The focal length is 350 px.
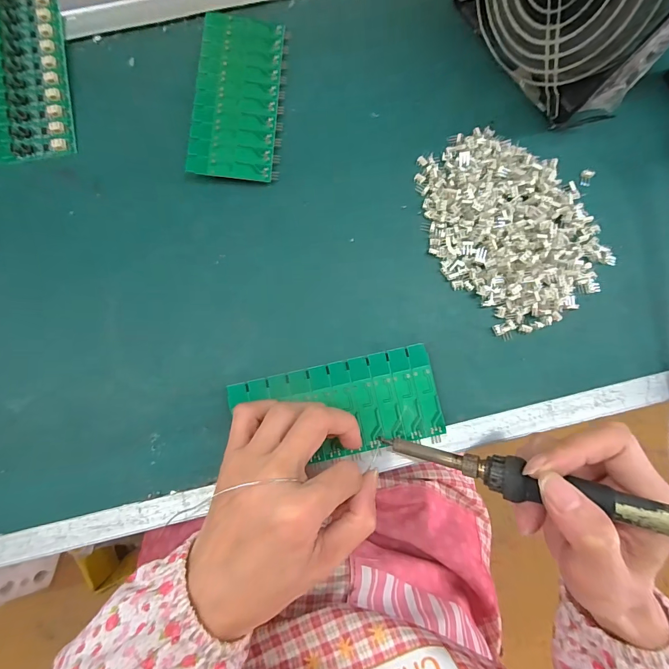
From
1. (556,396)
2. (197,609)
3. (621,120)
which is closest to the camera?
(197,609)

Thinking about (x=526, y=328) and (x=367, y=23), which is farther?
(x=367, y=23)

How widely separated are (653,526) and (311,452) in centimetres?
15.8

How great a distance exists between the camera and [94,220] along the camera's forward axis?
9.81 inches

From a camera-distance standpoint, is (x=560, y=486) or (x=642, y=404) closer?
(x=560, y=486)

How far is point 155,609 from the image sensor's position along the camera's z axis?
0.178 m

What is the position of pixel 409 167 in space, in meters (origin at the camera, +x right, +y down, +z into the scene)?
(0.058, -0.130, 0.273)

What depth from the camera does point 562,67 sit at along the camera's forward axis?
0.250 meters

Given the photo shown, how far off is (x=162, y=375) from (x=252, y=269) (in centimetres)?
10.0

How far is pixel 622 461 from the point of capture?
179 mm

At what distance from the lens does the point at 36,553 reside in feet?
0.724

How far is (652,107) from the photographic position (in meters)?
0.287

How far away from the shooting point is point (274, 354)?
0.251 meters

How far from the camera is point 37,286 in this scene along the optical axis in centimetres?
24.2

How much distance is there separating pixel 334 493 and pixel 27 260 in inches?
10.59

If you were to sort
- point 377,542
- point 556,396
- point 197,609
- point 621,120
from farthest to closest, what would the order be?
point 377,542 > point 621,120 > point 556,396 > point 197,609

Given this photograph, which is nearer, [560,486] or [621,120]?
[560,486]

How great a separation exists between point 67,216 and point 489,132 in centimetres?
33.0

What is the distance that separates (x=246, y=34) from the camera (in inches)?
10.84

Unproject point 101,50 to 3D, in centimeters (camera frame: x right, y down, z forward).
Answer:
(-19.1, -23.2, 27.0)

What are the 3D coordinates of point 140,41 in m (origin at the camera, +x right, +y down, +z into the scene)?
(-0.161, -0.243, 0.275)

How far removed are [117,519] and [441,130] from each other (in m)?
0.368

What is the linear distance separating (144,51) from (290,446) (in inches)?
13.14
